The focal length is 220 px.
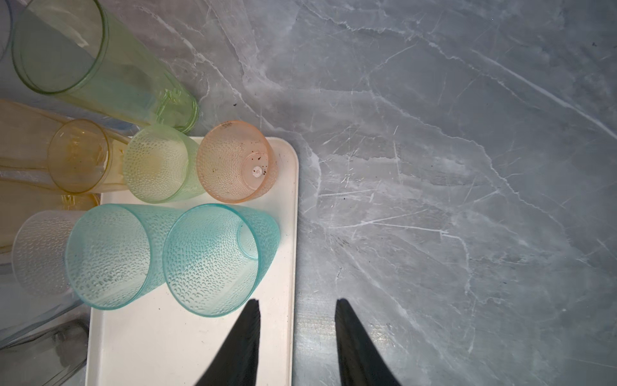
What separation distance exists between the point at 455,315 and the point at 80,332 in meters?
0.477

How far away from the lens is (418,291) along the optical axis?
0.832ft

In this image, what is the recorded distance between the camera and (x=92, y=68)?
0.523ft

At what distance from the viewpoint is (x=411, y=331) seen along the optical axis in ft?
0.826

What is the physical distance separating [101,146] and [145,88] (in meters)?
0.084

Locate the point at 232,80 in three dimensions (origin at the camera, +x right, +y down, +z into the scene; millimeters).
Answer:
(-94, -136, 298)

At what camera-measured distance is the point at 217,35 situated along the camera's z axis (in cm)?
30.5

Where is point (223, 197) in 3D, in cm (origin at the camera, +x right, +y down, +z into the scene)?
(-7.3, 1.0, 20.4)

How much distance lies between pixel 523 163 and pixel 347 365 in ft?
1.008

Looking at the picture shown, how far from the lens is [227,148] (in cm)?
24.5

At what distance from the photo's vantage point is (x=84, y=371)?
296 mm

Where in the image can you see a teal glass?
(214, 258)

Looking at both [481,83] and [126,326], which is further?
[126,326]

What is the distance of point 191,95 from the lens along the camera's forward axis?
0.965ft

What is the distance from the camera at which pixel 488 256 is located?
247mm

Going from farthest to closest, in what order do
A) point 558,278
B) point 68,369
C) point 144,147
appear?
point 68,369, point 558,278, point 144,147

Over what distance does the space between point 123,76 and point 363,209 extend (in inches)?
10.52
